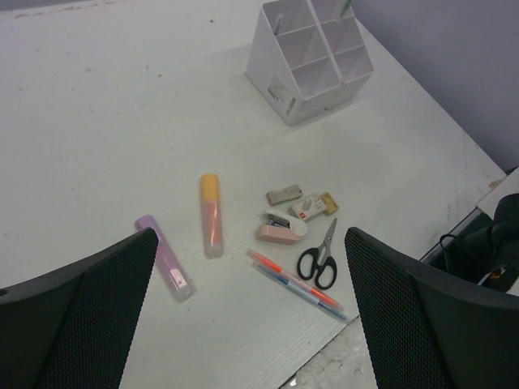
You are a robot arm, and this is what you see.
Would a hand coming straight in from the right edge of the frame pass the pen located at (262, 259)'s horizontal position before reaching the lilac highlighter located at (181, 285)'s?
Yes.
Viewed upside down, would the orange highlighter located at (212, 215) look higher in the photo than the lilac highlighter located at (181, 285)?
No.
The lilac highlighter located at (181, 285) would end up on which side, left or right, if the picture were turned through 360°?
Left.
